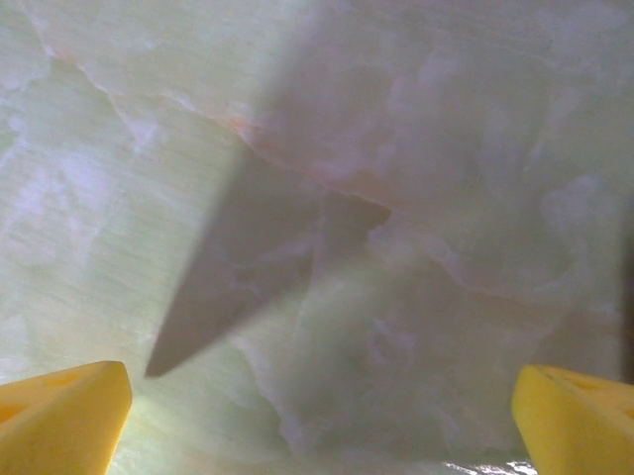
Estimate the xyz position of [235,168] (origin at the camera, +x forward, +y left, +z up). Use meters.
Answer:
(0.093, 0.020, 0.016)

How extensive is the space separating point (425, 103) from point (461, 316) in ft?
0.17

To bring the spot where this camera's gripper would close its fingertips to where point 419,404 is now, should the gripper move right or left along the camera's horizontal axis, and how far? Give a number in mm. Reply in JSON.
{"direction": "right", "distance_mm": 24}

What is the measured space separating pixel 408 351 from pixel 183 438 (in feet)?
0.20

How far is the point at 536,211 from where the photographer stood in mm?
90

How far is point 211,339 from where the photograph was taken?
96 millimetres

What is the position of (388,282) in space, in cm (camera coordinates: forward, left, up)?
(9.3, -1.7, -1.1)

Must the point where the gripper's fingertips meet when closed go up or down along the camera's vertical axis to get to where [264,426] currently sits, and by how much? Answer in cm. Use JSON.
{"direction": "down", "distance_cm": 1.8}

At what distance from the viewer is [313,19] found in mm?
90

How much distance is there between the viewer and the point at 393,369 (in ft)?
0.31

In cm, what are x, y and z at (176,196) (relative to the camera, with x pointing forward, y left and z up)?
(9.4, 3.4, 1.0)

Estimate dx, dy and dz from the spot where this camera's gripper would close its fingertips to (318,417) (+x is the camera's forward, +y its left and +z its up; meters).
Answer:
(0.001, 0.001, -0.015)

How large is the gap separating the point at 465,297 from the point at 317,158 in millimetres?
48

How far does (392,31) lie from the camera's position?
0.09 meters

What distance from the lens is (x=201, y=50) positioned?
9.2cm

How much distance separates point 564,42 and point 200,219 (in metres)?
0.09

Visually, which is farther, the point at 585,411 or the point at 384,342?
the point at 384,342

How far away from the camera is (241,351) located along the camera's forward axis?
0.10m

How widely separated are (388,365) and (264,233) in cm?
4.4

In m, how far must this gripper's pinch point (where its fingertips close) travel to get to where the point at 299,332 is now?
0.008

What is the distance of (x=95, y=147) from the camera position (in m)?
0.09

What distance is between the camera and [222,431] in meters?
0.10
